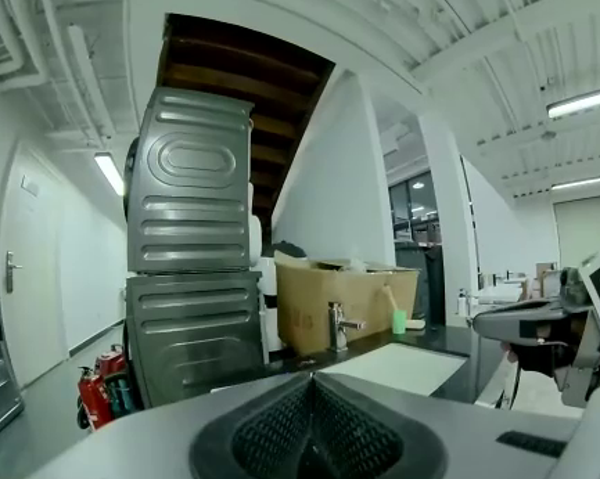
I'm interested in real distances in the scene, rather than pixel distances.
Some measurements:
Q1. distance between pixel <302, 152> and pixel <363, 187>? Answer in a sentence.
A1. distance from pixel <302, 152> to pixel <363, 187> is roughly 0.97 meters

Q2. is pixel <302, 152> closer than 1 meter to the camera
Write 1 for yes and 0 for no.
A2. 0

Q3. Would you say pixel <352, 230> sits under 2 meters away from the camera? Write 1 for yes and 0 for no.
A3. 1

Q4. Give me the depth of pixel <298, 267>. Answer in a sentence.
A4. The camera sees pixel <298, 267> at a depth of 0.92 meters.

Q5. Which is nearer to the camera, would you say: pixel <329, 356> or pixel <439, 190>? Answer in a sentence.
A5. In the depth comparison of pixel <329, 356> and pixel <439, 190>, the closer one is pixel <329, 356>.

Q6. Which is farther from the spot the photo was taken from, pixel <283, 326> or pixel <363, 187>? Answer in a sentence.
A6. In terms of distance to the camera, between pixel <283, 326> and pixel <363, 187> the larger belongs to pixel <363, 187>.

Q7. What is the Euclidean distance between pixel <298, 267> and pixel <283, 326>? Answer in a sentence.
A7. Going straight from pixel <298, 267> to pixel <283, 326> covers 0.38 meters.

